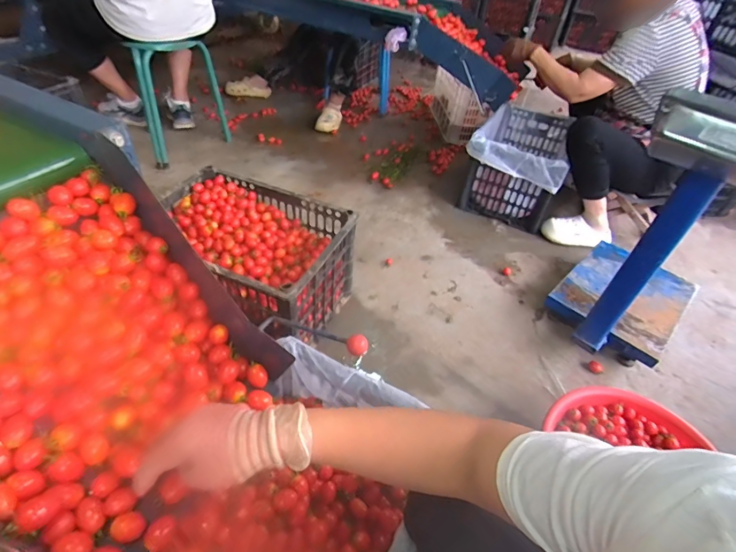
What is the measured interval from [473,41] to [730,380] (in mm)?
1383

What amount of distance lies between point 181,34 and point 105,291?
129.0cm

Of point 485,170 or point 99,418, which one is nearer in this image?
point 99,418

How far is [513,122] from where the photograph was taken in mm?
1679

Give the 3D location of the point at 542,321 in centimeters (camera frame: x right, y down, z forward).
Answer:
(51.6, 13.6, 118.3)

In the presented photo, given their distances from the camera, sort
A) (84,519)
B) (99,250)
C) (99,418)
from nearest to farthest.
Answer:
(84,519), (99,418), (99,250)

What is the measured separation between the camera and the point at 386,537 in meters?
0.559

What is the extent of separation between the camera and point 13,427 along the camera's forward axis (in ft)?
1.300

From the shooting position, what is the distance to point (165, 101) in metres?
1.777

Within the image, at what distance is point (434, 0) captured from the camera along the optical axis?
1460 millimetres

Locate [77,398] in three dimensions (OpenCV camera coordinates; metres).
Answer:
(-0.309, 0.130, 0.424)

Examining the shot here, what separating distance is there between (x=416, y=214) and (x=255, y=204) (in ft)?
2.130

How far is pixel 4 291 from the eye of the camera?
1.481ft

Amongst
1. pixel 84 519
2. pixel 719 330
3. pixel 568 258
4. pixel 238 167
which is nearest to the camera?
pixel 84 519

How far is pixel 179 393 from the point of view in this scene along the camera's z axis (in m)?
0.466

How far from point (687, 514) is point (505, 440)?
0.170 meters

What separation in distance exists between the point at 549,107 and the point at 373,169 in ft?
4.978

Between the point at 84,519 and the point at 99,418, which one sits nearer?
the point at 84,519

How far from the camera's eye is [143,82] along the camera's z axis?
1409 mm

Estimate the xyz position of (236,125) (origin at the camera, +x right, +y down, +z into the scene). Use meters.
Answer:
(-0.634, -0.725, 1.927)

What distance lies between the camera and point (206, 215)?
1010 millimetres

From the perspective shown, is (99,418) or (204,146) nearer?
(99,418)

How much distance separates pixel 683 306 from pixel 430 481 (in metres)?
1.175
